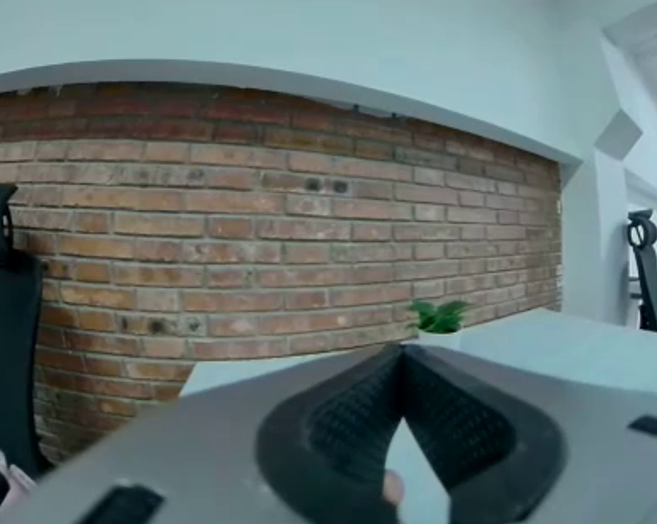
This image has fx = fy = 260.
Is the gap between the camera and the wall at <204, 229> smaller than 2000 mm? -> yes
What distance separates the surface at <467, 80> from the camera? -> about 555 mm
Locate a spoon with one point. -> not in this picture
